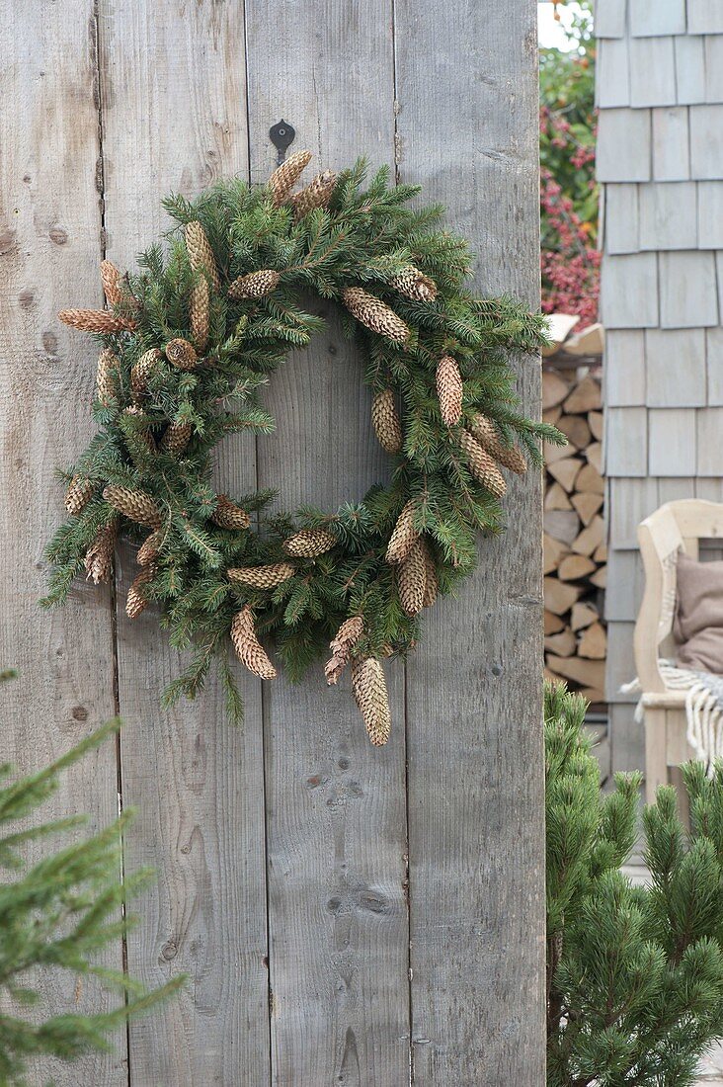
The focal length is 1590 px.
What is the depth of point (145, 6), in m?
2.05
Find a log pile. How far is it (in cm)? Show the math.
Location: (575, 535)
Endpoints: (572, 372), (592, 702)
Span in the image = sqrt((592 - 572)^2 + (702 - 372)^2) = 331 px
Real span ≈ 90.7 cm
Depth = focal length * real span / span in the image = 1590 * 90.7 / 331 = 435.7 cm
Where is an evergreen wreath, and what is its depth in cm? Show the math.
Location: (213, 395)
Endpoints: (230, 709), (361, 161)
Span in the image = sqrt((361 - 230)^2 + (709 - 161)^2) = 563 px
Real span ≈ 70.6 cm
Depth = focal length * real span / span in the image = 1590 * 70.6 / 563 = 199.4 cm
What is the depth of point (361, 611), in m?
2.00
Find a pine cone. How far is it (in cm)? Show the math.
Location: (372, 698)
Endpoints: (363, 660), (380, 746)
Span in the image = sqrt((380 - 363)^2 + (746 - 660)^2) = 88 px
Real span ≈ 10.9 cm
Depth = focal length * real span / span in the image = 1590 * 10.9 / 88 = 196.9 cm
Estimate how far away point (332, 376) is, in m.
2.08
